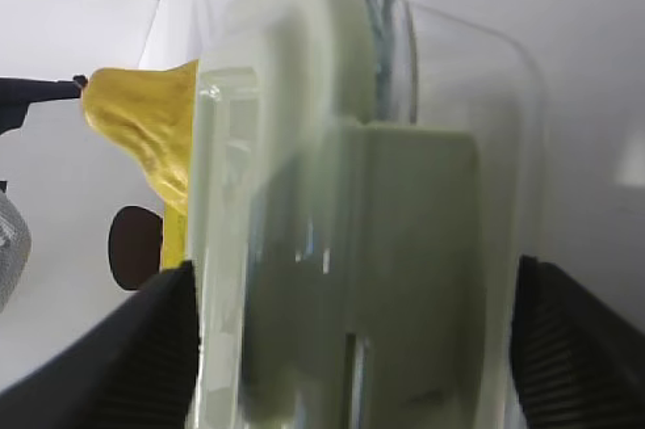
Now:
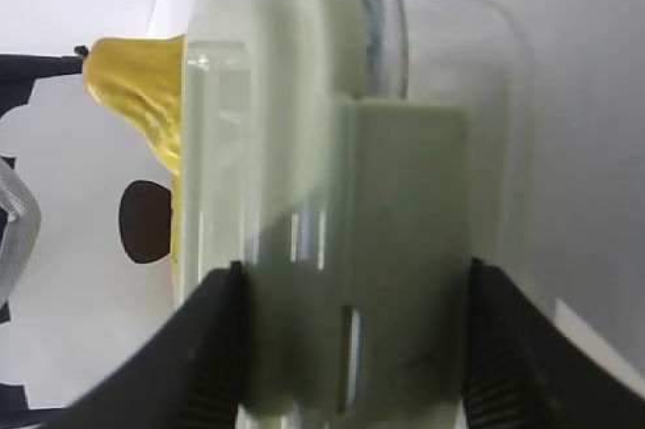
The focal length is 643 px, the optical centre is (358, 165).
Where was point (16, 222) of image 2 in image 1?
[5, 246]
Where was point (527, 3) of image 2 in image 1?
[538, 34]
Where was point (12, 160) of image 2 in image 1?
[3, 184]
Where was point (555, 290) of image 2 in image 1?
hidden
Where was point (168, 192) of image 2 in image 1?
[160, 219]
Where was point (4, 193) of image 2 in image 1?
out of view
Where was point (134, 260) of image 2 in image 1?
[122, 286]
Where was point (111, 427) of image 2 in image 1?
on the gripper
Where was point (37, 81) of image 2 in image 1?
[31, 105]
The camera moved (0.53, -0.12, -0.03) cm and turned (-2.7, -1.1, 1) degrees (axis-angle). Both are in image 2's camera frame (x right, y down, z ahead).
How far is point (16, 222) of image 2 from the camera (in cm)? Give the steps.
Match in image 1: (5, 246)
Lens distortion: small
Without the rotation = (5, 246) rotated by (2.7, 1.1, -1) degrees = (24, 221)
Disparity in x = 24 - 16 = 8 px, too small to triangulate
Estimated depth ~ 35.1 cm
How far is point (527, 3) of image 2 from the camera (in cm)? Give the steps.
Match in image 1: (538, 34)
Lens distortion: small
Without the rotation = (538, 34) rotated by (2.7, 1.1, -1) degrees = (551, -2)
Disparity in x = 551 - 527 = 24 px
Pixels from centre = 551 - 358 = 193 px
Depth = (focal length * move right - pixels from centre * move ahead) / disparity = (643 * 0.53 - 193 * (-0.03)) / 24 = (340.79 - (-5.79)) / 24 = 346.58 / 24 = 14.4 cm
